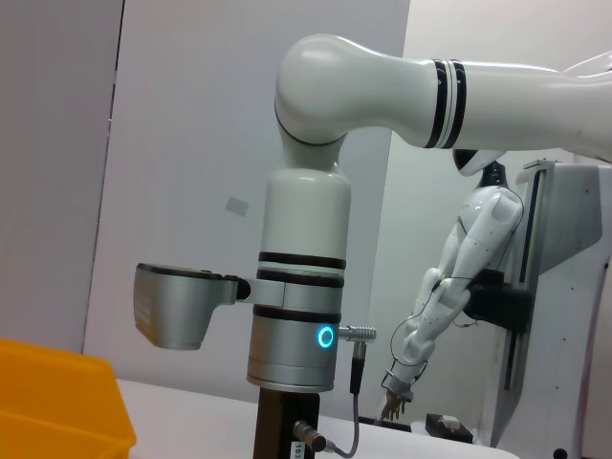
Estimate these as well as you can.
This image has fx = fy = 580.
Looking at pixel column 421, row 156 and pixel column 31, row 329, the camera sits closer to pixel column 31, row 329.
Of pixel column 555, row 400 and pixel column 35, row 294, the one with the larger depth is pixel column 555, row 400.
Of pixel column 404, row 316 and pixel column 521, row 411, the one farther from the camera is pixel column 404, row 316.
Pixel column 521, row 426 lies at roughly 206 cm from the camera.
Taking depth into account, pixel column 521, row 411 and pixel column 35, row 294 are 181 cm apart.
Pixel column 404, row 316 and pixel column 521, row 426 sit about 74 cm from each other.
